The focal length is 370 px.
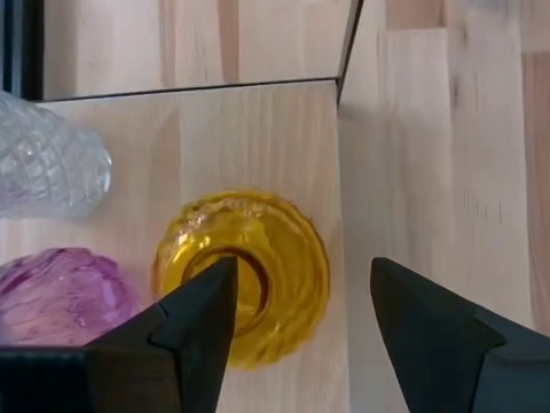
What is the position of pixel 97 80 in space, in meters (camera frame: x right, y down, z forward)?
(-0.122, -0.087, 0.256)

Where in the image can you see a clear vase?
[0,145]

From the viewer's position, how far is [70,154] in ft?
0.574

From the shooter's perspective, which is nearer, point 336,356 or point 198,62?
point 336,356

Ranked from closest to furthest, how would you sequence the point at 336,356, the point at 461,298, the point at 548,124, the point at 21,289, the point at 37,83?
the point at 461,298, the point at 21,289, the point at 336,356, the point at 548,124, the point at 37,83

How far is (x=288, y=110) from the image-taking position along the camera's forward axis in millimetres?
197

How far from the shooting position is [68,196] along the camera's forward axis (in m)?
0.180

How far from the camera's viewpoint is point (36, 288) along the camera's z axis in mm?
144

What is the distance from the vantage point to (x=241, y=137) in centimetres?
19.9

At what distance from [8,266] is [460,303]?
6.40 inches

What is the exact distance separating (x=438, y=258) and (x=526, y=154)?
0.084 metres

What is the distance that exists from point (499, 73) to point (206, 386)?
250mm

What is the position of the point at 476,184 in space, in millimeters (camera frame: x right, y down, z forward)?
(125, -14, 230)

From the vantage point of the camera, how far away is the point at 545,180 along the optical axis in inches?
8.88

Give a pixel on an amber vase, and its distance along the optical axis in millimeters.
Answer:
(285, 286), 116 millimeters

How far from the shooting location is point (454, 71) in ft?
0.767

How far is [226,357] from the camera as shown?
9.0 cm

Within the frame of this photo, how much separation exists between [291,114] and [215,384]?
147 mm

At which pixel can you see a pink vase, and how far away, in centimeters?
[44,299], 14.3 centimeters

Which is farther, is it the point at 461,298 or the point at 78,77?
the point at 78,77
